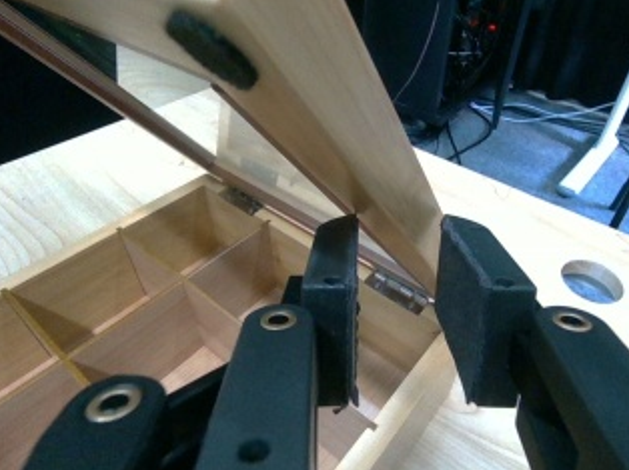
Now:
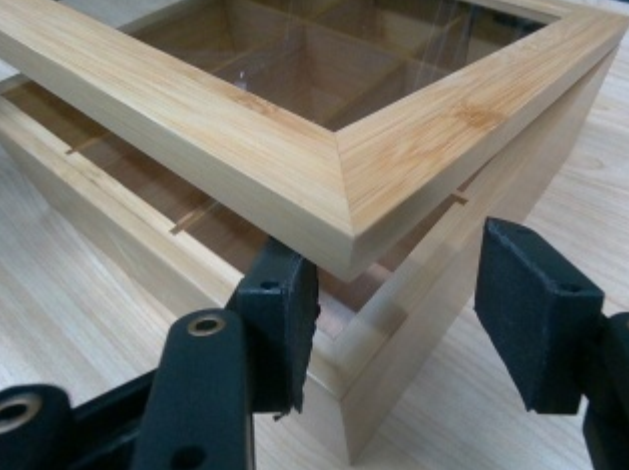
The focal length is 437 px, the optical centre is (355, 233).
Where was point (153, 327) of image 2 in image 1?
out of view
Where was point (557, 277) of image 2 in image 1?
on the gripper
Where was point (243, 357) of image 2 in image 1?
on the gripper
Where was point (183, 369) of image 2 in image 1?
on the gripper
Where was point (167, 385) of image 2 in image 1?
on the gripper
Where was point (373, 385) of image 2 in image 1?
out of view
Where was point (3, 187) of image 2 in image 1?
out of view
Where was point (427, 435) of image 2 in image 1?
out of view
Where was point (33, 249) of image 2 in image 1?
out of view
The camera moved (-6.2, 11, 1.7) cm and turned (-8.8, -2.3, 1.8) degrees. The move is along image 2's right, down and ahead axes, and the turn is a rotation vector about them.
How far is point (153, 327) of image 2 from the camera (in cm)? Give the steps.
In image 1: out of view, so can't triangulate
Depth by eye ≈ 20.6 cm
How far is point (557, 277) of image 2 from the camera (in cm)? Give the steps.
In image 1: it moves with the camera, so can't triangulate
Depth by eye ≈ 7.3 cm
